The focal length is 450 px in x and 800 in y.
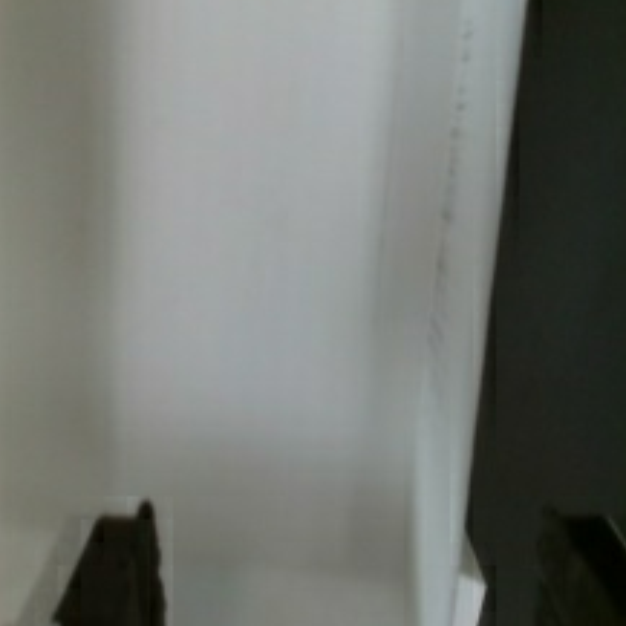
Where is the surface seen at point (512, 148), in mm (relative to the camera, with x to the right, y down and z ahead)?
(89, -42, 204)

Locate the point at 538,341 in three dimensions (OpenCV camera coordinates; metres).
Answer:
(0.107, 0.008, 0.217)

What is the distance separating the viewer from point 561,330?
216 millimetres

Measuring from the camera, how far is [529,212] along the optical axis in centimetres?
20.9

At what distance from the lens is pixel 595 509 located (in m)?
0.228

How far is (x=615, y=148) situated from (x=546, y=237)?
0.037 meters

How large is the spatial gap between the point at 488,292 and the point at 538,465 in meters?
0.057

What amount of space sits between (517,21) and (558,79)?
24 millimetres

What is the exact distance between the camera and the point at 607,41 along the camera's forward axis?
0.656 feet

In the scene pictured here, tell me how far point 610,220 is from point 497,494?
3.51 inches

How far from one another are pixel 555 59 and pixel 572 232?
0.148 ft

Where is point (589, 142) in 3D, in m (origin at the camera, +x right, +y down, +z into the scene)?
(0.125, -0.043, 0.206)

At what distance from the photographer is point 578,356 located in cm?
21.8

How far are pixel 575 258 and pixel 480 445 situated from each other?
6.6cm

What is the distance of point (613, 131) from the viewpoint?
0.673 ft

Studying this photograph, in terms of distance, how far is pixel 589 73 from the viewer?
0.202 metres

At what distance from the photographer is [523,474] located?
225mm

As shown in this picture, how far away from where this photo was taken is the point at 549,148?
8.09 inches
